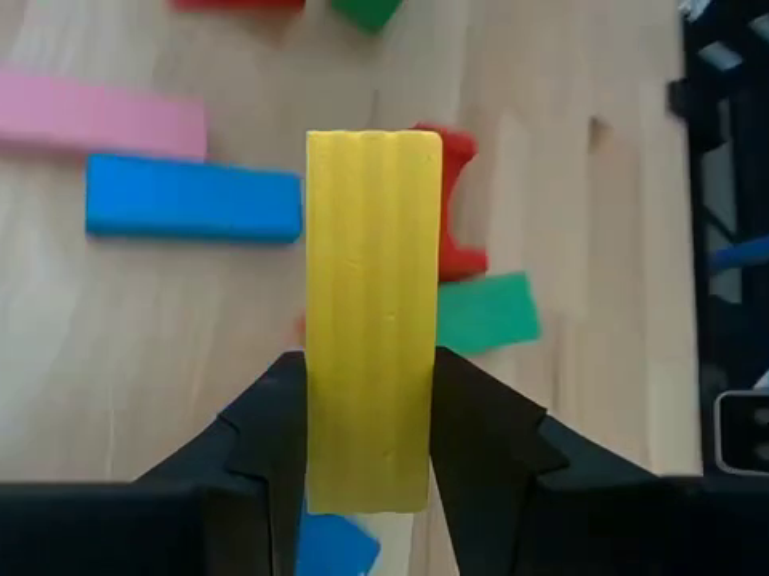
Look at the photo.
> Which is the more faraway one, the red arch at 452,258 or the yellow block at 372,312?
the red arch
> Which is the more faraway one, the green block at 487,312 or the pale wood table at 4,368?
the green block
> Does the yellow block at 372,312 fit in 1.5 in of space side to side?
yes
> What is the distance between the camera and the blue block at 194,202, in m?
0.181 m
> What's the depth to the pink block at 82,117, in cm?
17.3 cm
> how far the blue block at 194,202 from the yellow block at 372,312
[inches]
4.3 in
